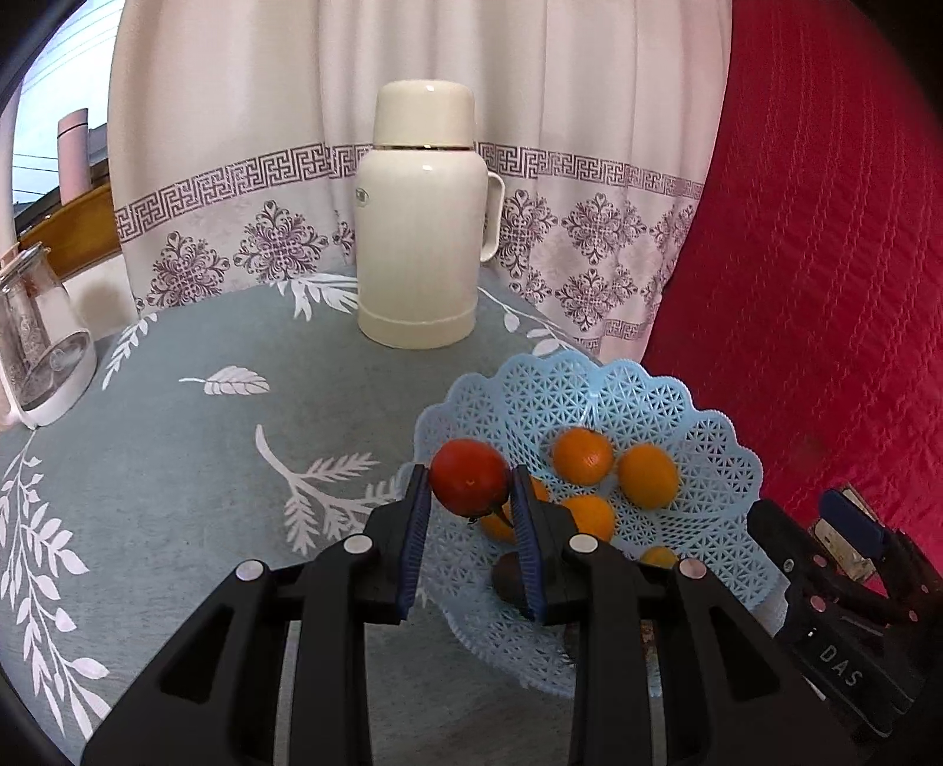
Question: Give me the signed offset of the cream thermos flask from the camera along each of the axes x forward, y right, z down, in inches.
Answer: (10.4, -1.3, -5.9)

